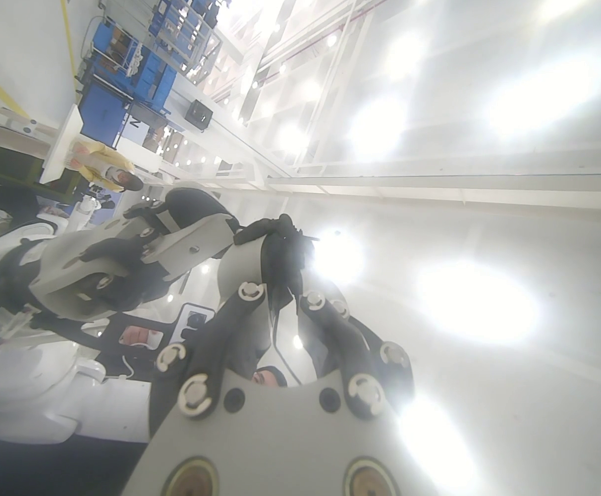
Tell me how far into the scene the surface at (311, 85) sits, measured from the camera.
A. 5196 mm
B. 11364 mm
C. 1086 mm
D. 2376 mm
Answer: A
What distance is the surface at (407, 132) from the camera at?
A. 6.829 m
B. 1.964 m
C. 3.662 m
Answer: C
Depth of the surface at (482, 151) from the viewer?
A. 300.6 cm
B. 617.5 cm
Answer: A
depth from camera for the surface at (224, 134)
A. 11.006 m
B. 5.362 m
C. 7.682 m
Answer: B
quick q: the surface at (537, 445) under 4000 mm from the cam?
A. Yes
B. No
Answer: A
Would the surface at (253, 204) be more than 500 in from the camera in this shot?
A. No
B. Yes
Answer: A
